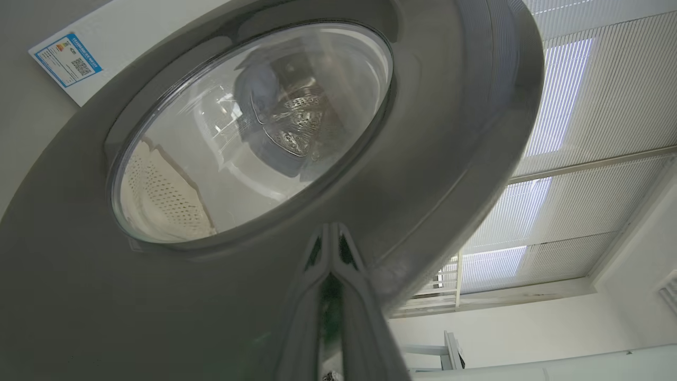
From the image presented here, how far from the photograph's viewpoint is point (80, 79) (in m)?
0.452

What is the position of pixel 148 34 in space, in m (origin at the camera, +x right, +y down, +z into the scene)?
(-0.304, -0.241, 0.399)

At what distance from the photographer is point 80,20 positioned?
384mm

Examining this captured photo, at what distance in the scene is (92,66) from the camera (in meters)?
0.437

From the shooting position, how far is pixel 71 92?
0.466 m

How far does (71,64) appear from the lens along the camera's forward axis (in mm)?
434

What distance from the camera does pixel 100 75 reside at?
449mm

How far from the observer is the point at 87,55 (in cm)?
42.3

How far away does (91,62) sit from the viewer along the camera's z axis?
43.2 centimetres

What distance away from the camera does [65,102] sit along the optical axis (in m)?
0.471
